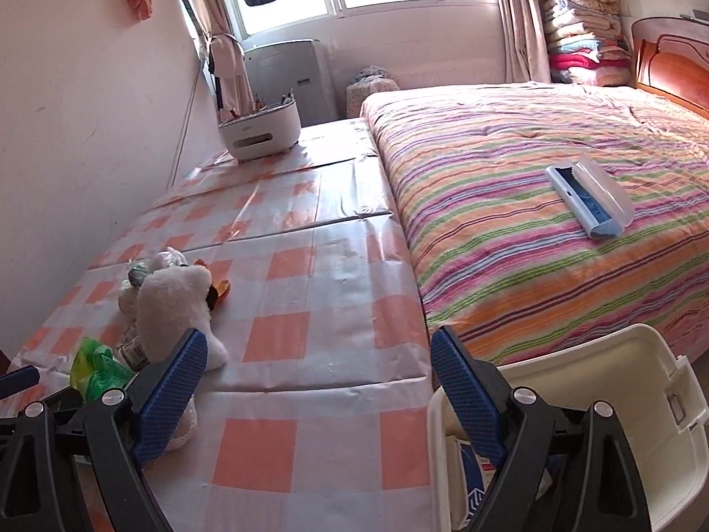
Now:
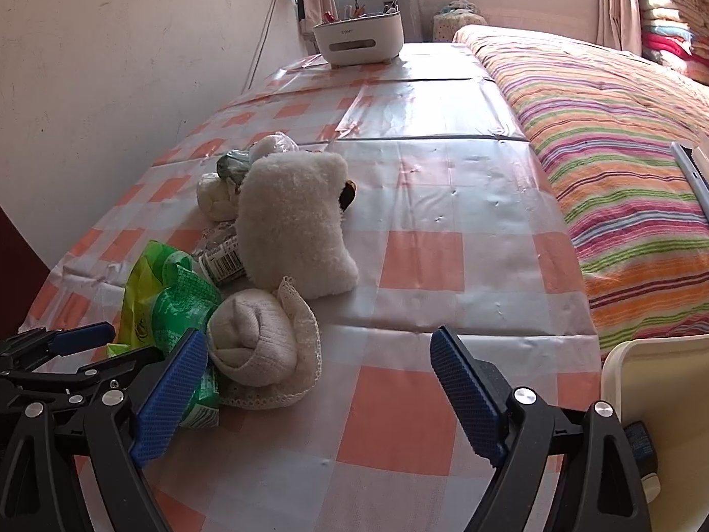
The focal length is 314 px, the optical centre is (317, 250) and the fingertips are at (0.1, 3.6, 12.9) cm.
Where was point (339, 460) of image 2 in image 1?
[214, 483]
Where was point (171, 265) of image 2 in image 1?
[98, 355]
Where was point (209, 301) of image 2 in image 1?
[125, 380]
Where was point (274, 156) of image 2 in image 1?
[156, 273]
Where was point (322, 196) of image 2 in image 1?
[189, 300]
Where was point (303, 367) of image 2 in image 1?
[184, 421]
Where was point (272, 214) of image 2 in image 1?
[156, 316]
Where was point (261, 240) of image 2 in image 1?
[152, 335]
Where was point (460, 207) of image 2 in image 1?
[312, 289]
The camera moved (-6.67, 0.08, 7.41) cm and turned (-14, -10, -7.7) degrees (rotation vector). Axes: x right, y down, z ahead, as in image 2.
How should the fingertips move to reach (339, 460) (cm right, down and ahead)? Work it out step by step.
Same point in image 1: (214, 483)
Lens distortion: too large to triangulate
Depth ≈ 13.0 cm
Right of the camera ≈ 1.1 cm
Down from the camera ≈ 10.4 cm
From the fingertips = (right, down, depth) - fingertips = (1.1, 10.4, 13.0) - (0.1, 3.6, 12.9) = (1.0, 6.8, 0.1) cm
Is that point where the fingertips would close? no
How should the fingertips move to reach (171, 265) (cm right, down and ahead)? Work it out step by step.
Same point in image 1: (98, 355)
Lens distortion: too large to triangulate
Depth ≈ 19.3 cm
Right of the camera ≈ -9.7 cm
Down from the camera ≈ 1.0 cm
From the fingertips = (right, down, depth) - fingertips = (-9.7, 1.0, 19.3) - (0.1, 3.6, 12.9) = (-9.8, -2.6, 6.4) cm
Is that point where the fingertips would close? no
